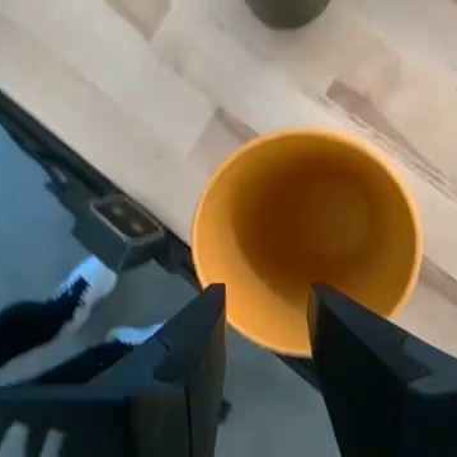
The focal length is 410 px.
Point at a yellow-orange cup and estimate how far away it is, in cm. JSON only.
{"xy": [305, 220], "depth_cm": 27.3}
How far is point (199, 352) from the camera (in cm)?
6.7
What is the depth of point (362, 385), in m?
0.072
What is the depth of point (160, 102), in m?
0.303
